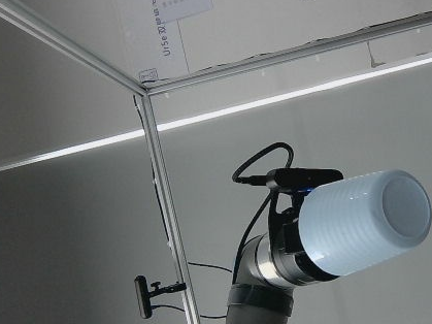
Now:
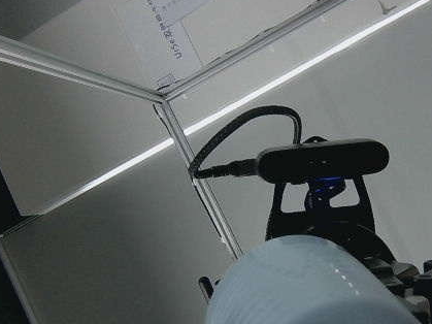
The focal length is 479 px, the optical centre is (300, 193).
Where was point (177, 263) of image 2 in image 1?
[113, 256]
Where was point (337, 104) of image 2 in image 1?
[309, 139]
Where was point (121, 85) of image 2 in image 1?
[108, 68]
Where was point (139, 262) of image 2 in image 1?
[74, 246]
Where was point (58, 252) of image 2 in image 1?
out of view
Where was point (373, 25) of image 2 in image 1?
[360, 75]
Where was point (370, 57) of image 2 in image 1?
[351, 103]
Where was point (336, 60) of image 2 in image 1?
[318, 98]
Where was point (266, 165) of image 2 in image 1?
moved
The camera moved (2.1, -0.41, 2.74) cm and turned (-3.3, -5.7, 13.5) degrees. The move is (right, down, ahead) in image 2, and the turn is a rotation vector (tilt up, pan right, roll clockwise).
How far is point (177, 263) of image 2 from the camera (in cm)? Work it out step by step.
Match in image 1: (113, 256)
Lens distortion: small
With the camera's turn undone = (113, 256) rotated by (3.3, 5.7, -13.5) degrees = (183, 262)
Shift in x = 183 − 177 = 6 px, too small to triangulate
Depth by eye ≈ 266.2 cm
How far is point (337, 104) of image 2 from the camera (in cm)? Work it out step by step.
Match in image 1: (309, 139)
Lens distortion: small
With the camera's turn undone = (309, 139) rotated by (3.3, 5.7, -13.5) degrees = (340, 104)
Shift in x = 340 − 337 = 3 px, too small to triangulate
Depth by eye ≈ 251.1 cm
